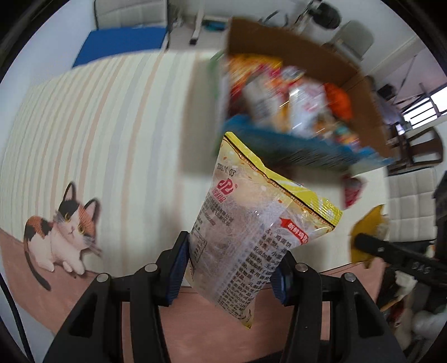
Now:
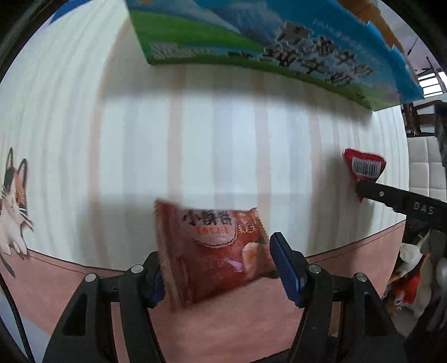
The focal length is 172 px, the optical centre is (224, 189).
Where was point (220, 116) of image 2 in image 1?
hidden
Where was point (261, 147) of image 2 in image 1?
hidden
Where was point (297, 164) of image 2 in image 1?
hidden
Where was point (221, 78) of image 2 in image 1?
hidden
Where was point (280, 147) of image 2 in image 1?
hidden
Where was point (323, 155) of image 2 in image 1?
hidden
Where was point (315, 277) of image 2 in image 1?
on the gripper
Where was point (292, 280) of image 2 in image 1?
on the gripper
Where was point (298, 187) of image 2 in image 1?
hidden
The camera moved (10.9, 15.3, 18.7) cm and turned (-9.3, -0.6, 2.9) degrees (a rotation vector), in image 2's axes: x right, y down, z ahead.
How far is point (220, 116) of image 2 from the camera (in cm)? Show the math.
In image 1: hidden, so can't triangulate
Estimated depth ≈ 14.8 cm
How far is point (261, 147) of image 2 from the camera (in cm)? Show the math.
In image 1: hidden, so can't triangulate
Estimated depth ≈ 15.6 cm
